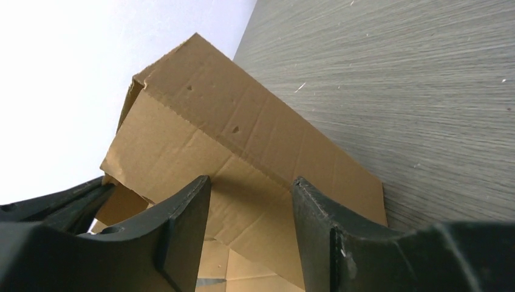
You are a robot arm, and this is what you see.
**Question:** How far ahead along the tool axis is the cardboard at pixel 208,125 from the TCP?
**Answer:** 0.5 inches

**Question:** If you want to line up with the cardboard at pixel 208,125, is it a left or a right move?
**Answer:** Left

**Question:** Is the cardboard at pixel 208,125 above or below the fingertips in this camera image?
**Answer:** Above

